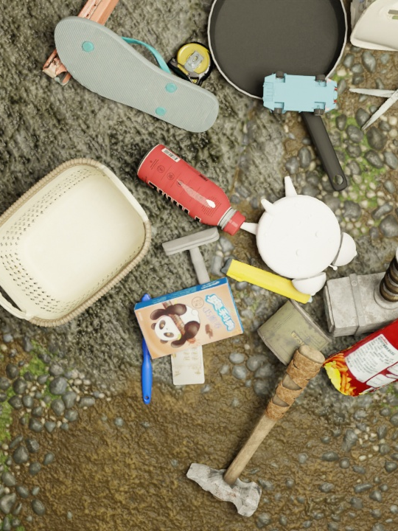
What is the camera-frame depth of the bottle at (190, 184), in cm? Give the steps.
Edges: (145, 156), (241, 228)
True size parallel to the image plane ≈ 18.2 cm
Apparent size = √((241 - 145)² + (228 - 156)²) = 120 px
Focal length ≈ 680 px
Distance from the camera = focal length · true size / apparent size = 680 · 18.2 / 120 = 103.1 cm
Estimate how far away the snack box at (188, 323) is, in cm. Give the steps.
Edges: (141, 332), (235, 305)
True size parallel to the image plane ≈ 15.2 cm
Apparent size = √((235 - 141)² + (332 - 305)²) = 98 px
Distance from the camera = focal length · true size / apparent size = 680 · 15.2 / 98 = 105.5 cm
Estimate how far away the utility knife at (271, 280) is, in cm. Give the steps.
Edges: (223, 266), (311, 296)
True size parallel to the image plane ≈ 14.6 cm
Apparent size = √((311 - 223)² + (296 - 266)²) = 93 px
Distance from the camera = focal length · true size / apparent size = 680 · 14.6 / 93 = 106.8 cm
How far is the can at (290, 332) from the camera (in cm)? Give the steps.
Edges: (282, 306), (324, 352)
True size parallel to the image plane ≈ 9.6 cm
Apparent size = √((324 - 282)² + (352 - 306)²) = 62 px
Distance from the camera = focal length · true size / apparent size = 680 · 9.6 / 62 = 105.3 cm
